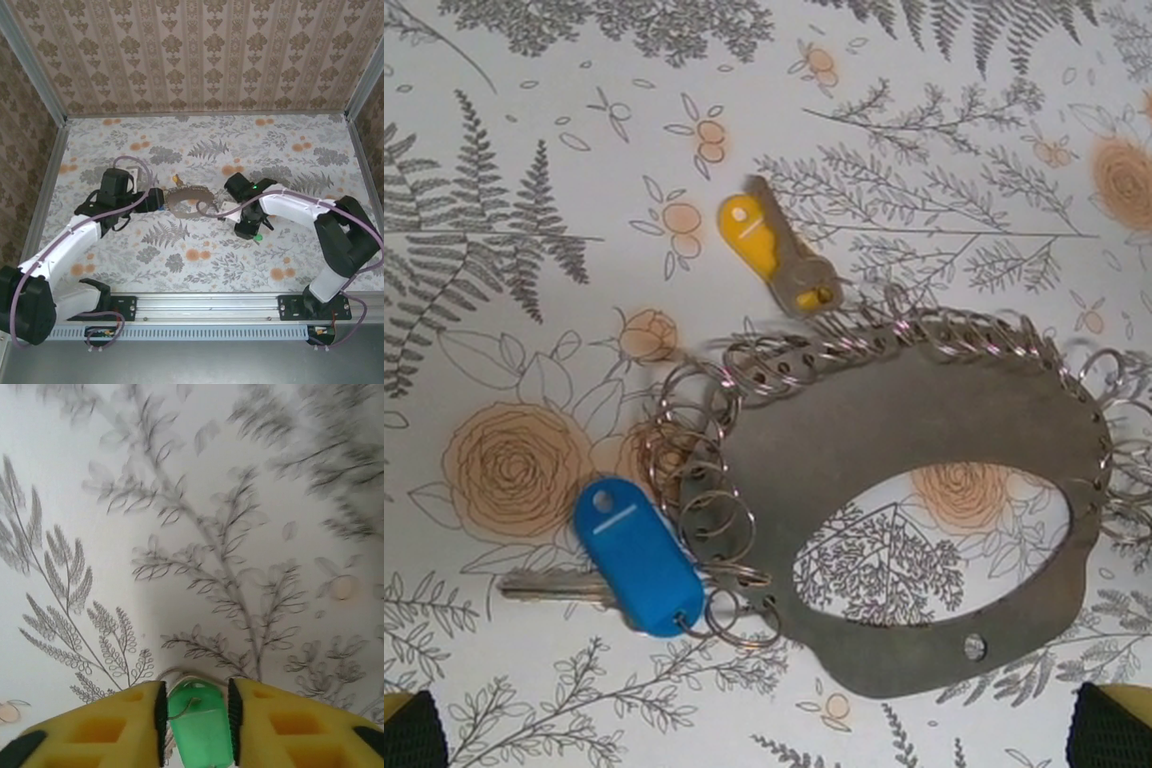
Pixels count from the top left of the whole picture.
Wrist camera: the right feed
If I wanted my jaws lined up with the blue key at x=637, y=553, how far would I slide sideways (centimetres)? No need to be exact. My estimate is 3 cm to the left.
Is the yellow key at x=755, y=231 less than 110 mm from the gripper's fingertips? no
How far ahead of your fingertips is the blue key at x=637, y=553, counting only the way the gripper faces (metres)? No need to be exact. The blue key at x=637, y=553 is 0.10 m ahead.
